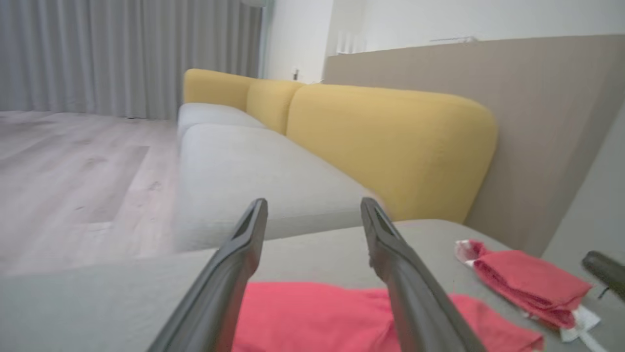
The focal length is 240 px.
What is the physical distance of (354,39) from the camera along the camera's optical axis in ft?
5.672

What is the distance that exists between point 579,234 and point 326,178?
32.72 inches

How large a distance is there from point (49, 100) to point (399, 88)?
355.7 centimetres

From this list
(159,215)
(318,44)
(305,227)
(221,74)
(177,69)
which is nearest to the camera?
(305,227)

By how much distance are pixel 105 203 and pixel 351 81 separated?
144.7 cm

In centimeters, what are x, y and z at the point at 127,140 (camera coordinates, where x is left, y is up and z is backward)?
(153.9, 38.6, -193.7)

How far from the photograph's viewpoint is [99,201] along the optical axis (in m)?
1.055

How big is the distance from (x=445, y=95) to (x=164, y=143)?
2.140 m

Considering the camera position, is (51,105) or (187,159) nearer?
(187,159)

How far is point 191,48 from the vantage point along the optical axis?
9.309 feet

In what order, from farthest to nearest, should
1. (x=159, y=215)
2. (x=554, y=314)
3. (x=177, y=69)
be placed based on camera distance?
(x=177, y=69), (x=159, y=215), (x=554, y=314)

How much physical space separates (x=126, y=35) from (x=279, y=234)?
10.776ft

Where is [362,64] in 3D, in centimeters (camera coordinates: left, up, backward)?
(-28.8, 71.8, -138.5)

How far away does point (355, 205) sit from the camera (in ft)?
2.125

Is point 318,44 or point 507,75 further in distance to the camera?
point 318,44

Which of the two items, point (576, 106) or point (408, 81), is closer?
point (576, 106)

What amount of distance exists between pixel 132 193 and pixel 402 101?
4.252ft

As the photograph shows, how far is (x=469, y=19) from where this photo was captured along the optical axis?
103.4cm

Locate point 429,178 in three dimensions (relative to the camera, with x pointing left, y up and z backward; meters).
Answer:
(-0.335, 0.024, -0.679)

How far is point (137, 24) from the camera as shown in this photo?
250.9 centimetres

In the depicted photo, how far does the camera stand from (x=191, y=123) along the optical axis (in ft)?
4.719

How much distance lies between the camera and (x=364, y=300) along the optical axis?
0.796 ft

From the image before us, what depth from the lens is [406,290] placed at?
0.073 metres
